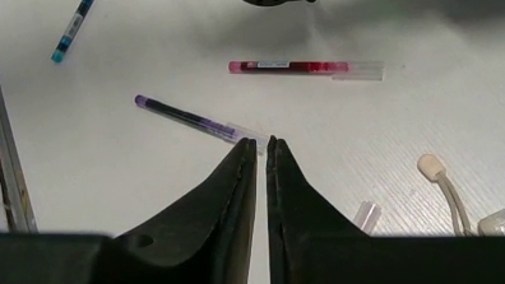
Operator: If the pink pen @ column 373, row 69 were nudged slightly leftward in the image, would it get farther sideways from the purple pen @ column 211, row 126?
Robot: No.
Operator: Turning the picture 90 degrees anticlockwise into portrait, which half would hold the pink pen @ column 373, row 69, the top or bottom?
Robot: Top.
